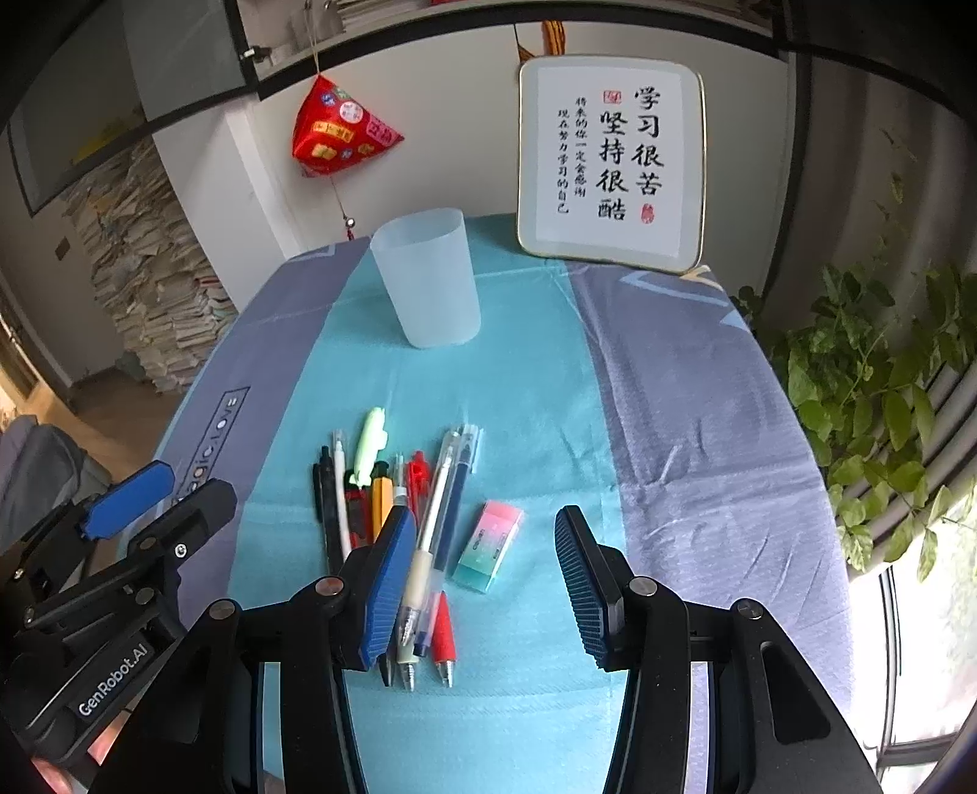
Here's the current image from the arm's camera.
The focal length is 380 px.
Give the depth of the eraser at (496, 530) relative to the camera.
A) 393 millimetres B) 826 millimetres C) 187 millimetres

C) 187 millimetres

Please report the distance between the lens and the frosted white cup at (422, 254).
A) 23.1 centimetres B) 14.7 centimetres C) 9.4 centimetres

A) 23.1 centimetres

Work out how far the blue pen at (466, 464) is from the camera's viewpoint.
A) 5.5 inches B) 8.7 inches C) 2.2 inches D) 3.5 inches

B) 8.7 inches

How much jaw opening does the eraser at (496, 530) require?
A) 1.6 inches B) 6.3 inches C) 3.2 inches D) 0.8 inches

D) 0.8 inches

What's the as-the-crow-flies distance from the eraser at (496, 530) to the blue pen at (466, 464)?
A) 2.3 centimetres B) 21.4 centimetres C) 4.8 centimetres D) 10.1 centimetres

C) 4.8 centimetres

